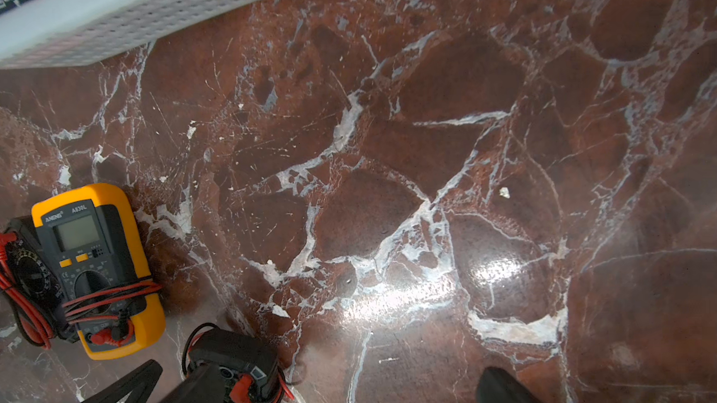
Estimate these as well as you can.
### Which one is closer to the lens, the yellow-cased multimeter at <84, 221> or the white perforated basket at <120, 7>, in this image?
the white perforated basket

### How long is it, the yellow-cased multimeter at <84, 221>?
14.0 cm

